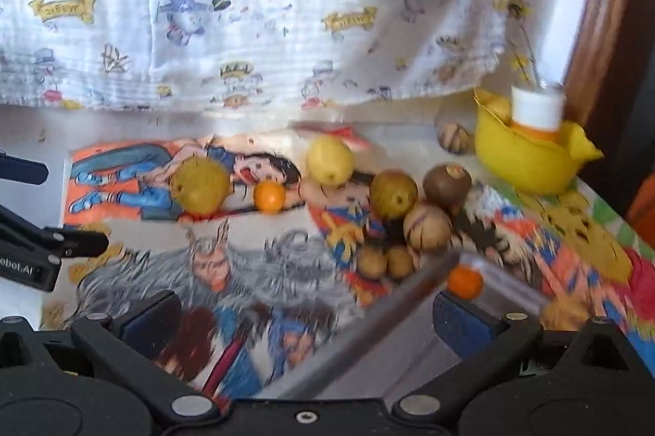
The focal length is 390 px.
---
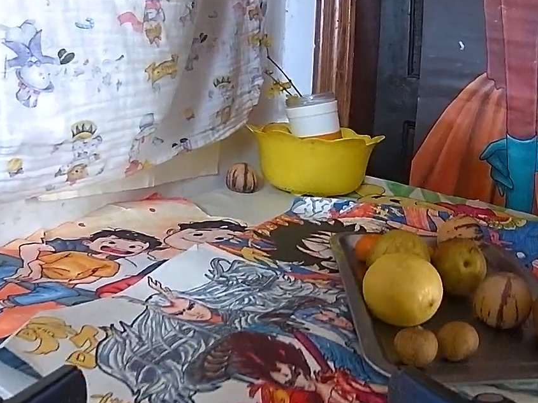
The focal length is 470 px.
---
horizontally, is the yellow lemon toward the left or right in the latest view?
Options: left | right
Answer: right
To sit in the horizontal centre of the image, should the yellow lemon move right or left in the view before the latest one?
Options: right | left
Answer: right
